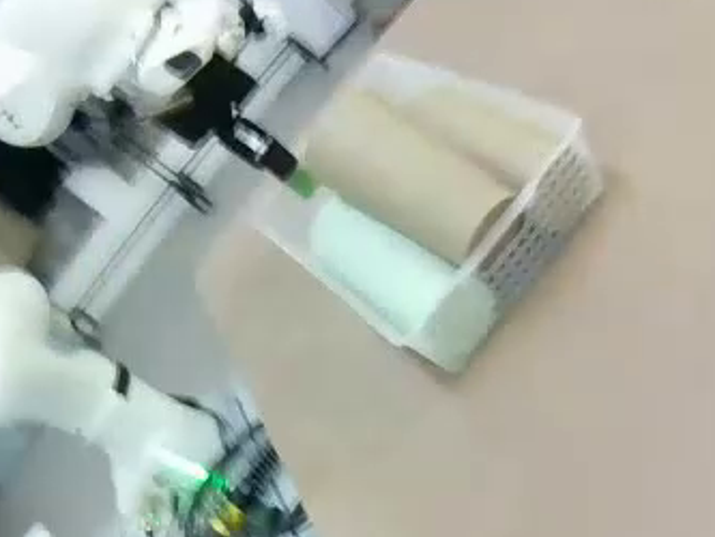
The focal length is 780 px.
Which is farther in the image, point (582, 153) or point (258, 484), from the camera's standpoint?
point (258, 484)

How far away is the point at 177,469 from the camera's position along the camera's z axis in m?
0.991

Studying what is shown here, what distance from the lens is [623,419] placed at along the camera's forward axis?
458 mm

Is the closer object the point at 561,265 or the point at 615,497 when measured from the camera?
the point at 615,497

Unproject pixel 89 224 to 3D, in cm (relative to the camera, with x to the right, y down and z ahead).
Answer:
(-145.1, -26.5, 409.4)

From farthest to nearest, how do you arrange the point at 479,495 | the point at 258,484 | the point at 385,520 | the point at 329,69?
1. the point at 329,69
2. the point at 258,484
3. the point at 385,520
4. the point at 479,495

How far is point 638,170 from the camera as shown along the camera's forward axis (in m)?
0.580

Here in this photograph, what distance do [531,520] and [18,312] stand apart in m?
0.708

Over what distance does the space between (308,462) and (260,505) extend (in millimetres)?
275

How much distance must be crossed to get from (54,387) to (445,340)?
548mm

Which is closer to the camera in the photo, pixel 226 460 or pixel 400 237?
pixel 400 237

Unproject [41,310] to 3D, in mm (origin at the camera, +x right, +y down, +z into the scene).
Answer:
(-409, 48, 959)

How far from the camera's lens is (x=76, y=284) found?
13.667 ft

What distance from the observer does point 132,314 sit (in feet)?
12.920

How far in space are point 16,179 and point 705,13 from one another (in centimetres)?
376.3

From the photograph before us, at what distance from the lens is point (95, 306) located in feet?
13.931

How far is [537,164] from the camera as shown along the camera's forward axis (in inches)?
22.19

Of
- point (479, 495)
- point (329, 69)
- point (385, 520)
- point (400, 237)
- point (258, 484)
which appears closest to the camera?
point (479, 495)

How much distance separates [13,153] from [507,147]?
144.36 inches

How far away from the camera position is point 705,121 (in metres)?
0.555

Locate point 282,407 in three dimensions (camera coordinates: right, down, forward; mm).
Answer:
(-72, 135, 750)

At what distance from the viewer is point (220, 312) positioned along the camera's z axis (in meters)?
0.999

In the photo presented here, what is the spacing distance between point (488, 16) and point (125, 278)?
364.5 centimetres
